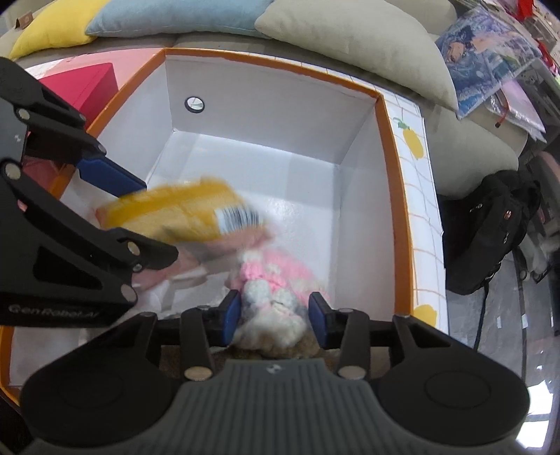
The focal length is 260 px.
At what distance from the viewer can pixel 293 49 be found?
411 mm

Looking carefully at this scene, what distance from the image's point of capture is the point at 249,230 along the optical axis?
149 millimetres

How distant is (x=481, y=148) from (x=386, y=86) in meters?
0.341

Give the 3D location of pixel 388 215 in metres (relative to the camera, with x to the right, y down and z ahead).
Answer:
(0.074, -0.014, 0.164)

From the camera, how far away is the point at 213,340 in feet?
0.300

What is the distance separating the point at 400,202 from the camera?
153 mm

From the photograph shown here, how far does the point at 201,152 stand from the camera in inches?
10.65

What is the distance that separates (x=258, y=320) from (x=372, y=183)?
0.144 meters

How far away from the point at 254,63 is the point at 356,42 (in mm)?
310

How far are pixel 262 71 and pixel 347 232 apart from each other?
0.541 feet

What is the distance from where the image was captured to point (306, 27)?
35.2cm

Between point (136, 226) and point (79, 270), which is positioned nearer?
point (79, 270)

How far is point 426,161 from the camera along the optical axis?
370 millimetres

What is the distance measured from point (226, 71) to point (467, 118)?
0.624m

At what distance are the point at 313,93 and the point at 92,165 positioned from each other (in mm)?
191

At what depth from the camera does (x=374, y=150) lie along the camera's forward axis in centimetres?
20.3

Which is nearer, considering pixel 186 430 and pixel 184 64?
pixel 186 430

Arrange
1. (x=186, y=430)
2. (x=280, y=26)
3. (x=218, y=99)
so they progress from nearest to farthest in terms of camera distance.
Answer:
(x=186, y=430) < (x=218, y=99) < (x=280, y=26)

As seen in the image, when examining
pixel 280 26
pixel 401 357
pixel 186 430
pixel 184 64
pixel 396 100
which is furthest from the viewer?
pixel 396 100

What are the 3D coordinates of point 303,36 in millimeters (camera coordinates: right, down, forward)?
(47, -357, 366)

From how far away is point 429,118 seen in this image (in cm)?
48.7

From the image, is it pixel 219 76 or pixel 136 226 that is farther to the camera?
pixel 219 76

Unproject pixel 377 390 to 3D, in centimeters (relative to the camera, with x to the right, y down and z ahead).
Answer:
(2.3, 3.5, 4.8)
